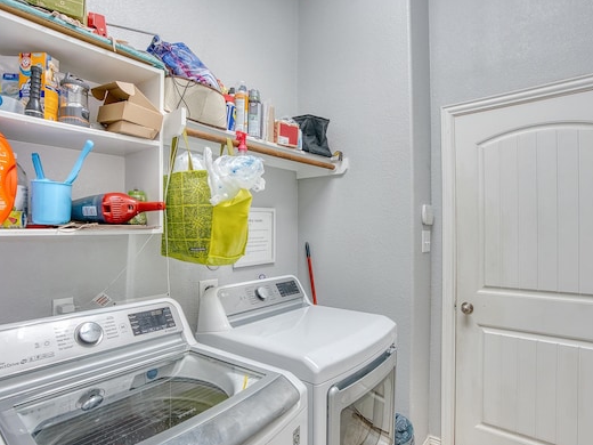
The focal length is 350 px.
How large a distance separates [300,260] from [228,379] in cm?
147

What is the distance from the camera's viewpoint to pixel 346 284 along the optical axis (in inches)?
90.4

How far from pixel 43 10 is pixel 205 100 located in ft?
1.90

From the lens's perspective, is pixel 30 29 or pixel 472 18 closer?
pixel 30 29

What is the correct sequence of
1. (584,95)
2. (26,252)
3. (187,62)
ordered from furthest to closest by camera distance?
(584,95), (187,62), (26,252)

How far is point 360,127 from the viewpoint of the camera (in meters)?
2.27

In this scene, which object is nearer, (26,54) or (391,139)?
(26,54)

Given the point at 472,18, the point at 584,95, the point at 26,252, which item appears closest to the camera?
the point at 26,252

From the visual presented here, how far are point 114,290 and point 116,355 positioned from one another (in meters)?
0.43

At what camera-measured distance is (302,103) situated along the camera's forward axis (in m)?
2.58

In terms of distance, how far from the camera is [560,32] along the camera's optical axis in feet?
6.41

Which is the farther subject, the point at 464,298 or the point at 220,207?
the point at 464,298

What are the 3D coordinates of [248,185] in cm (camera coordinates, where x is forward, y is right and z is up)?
(123, -17, 13)

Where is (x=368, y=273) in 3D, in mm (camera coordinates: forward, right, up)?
(2204, 456, -322)

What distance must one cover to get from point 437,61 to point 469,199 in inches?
37.1

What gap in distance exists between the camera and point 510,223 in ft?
6.84

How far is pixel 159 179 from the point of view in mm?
1318

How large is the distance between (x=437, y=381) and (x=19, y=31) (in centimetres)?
266

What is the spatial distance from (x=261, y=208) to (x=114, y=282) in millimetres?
981

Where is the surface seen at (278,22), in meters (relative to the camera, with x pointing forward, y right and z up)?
(2.44, -0.12, 1.38)

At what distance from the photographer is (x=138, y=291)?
1570mm

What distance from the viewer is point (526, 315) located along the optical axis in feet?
6.66

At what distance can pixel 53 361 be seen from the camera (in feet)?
3.24
